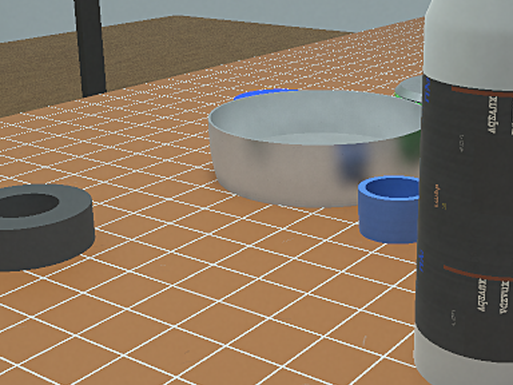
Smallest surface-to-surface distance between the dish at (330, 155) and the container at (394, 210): 0.7 inches
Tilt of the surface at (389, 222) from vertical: 2 deg
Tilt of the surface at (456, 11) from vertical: 22 deg
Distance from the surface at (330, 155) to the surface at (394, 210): 2.2 inches
